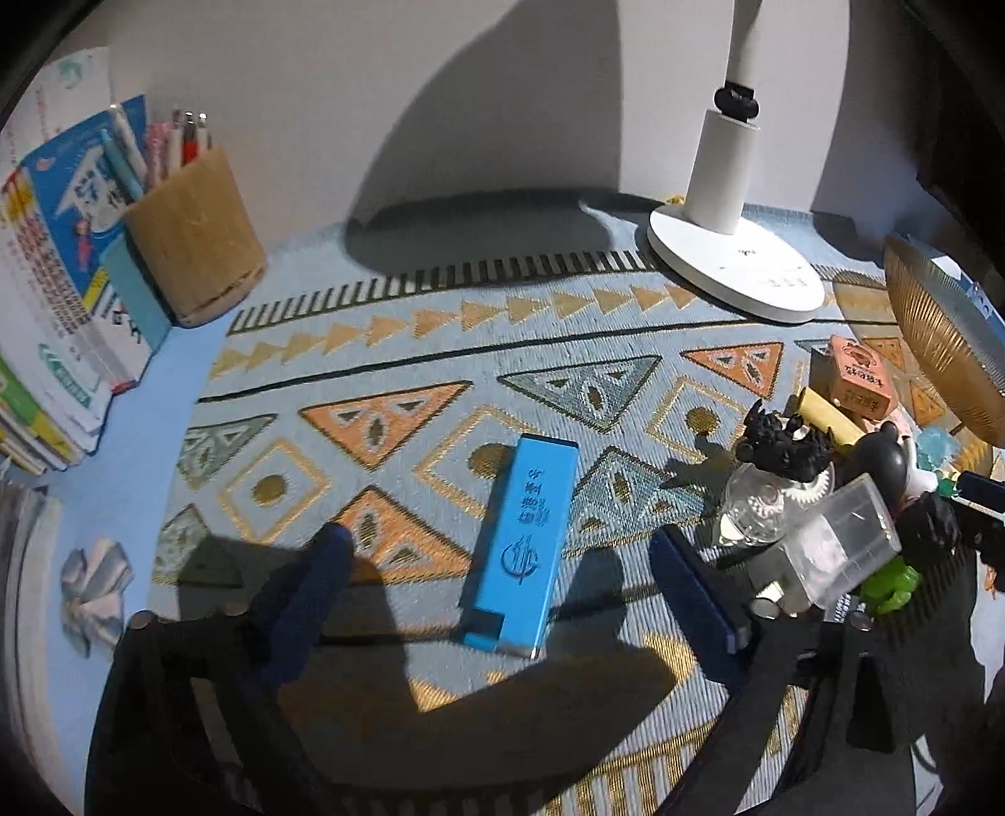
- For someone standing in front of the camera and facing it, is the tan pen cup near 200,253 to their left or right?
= right
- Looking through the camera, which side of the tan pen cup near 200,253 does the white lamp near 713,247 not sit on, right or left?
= left
